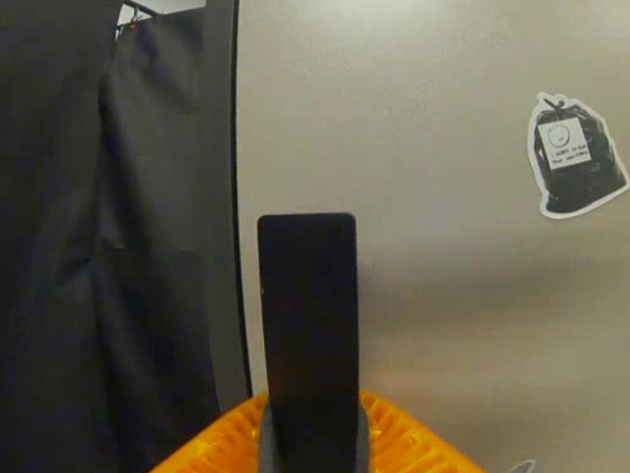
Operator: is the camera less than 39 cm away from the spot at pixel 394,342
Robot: yes
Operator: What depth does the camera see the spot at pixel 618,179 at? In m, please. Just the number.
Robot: 0.130
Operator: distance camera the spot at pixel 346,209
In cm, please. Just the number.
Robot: 15.8
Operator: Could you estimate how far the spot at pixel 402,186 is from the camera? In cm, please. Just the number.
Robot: 15.2
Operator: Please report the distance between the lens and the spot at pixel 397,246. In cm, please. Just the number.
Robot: 15.4
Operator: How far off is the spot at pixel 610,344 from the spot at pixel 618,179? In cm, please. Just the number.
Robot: 8.2
